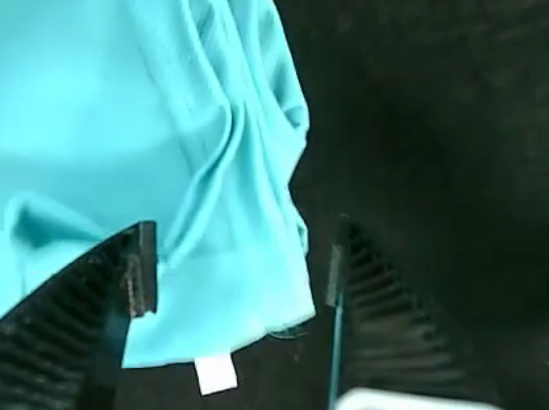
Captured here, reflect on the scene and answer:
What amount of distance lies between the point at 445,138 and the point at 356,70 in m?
0.039

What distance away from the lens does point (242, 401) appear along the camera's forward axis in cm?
24.2

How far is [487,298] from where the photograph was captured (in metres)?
0.234

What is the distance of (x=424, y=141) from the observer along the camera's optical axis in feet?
0.671

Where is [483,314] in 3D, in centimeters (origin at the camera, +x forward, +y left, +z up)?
(23.7, -7.9, -4.1)

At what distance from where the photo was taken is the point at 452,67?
0.195 meters

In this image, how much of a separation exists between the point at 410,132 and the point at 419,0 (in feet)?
0.139

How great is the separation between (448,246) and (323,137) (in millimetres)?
63

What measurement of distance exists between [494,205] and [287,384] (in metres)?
0.103

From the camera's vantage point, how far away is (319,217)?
8.36 inches

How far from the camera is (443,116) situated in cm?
20.1

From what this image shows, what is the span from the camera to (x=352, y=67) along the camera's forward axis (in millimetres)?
192

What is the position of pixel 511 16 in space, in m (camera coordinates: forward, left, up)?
(0.193, -0.074, 0.060)

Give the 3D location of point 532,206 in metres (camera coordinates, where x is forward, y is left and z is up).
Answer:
(0.220, -0.090, 0.000)

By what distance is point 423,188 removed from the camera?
212mm

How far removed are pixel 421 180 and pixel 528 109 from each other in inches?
1.61

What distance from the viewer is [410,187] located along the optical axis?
21.1 cm
